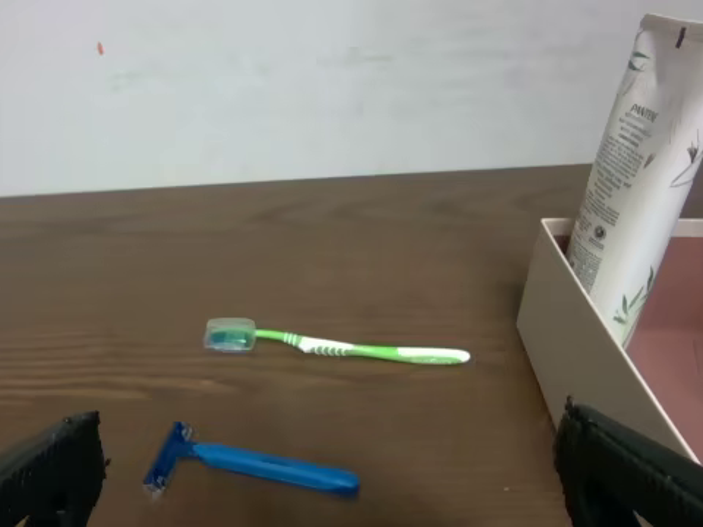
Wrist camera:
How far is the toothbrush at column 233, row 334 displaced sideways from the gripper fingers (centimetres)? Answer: left: 6.2 centimetres
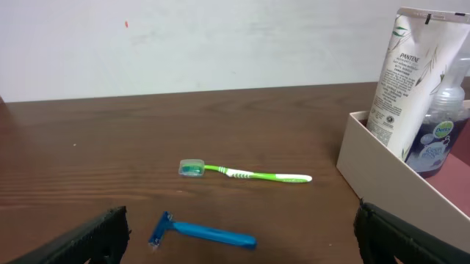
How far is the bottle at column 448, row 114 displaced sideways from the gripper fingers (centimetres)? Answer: right: 24.1 centimetres
